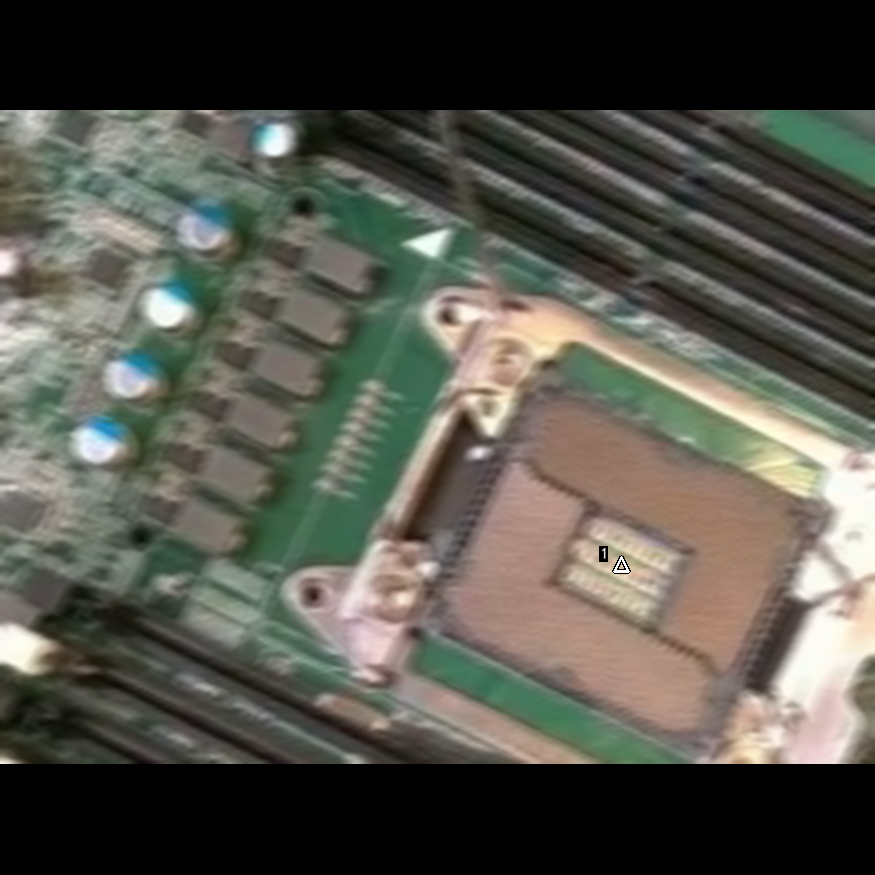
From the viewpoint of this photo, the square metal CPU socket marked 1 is 22.0 cm away.
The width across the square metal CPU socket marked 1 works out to 5.9 cm.
